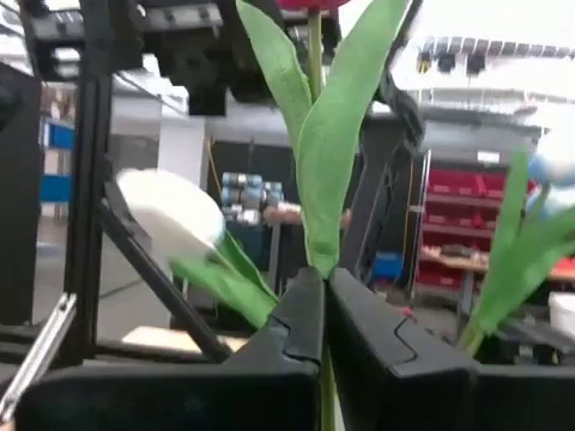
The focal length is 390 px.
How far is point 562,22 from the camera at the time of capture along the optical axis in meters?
3.367

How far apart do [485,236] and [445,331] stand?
46.66 inches

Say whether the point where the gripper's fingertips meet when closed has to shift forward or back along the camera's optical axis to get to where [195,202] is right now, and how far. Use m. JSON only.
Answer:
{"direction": "forward", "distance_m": 0.058}

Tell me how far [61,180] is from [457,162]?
158.56 inches

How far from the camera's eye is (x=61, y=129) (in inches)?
146.39

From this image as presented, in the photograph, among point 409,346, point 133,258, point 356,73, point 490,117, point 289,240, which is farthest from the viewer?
point 490,117

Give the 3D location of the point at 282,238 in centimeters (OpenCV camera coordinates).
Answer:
(-3.6, 15.9, 262.3)

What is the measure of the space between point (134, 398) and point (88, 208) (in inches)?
21.07

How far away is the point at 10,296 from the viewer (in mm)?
2554

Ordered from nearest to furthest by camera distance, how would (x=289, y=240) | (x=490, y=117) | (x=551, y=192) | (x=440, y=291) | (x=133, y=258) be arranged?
1. (x=551, y=192)
2. (x=133, y=258)
3. (x=289, y=240)
4. (x=440, y=291)
5. (x=490, y=117)

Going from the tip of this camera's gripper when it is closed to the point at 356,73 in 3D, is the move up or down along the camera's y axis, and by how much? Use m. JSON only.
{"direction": "up", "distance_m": 0.059}

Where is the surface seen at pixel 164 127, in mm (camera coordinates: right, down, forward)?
(-1476, -1057, 4651)

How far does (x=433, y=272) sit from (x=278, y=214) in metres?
1.877

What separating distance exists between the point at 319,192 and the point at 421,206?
4.124 meters

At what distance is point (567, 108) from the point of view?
3877 millimetres

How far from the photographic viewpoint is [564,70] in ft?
12.591

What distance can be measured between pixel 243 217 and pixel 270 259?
0.334 meters

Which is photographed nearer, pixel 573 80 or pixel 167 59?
pixel 167 59

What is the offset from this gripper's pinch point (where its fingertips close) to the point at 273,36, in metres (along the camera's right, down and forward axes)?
(-0.016, -0.075, 0.012)

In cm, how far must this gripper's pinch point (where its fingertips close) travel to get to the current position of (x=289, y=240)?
267.2

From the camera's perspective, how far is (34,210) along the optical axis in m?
2.702

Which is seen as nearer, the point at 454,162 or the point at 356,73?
the point at 356,73

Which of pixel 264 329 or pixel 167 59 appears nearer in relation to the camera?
pixel 264 329

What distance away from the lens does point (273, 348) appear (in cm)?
6.2

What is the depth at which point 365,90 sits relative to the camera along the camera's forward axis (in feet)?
0.359

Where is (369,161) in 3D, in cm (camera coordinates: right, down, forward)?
(11.2, -7.5, 52.9)

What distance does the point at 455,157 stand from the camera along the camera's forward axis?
13.400 ft
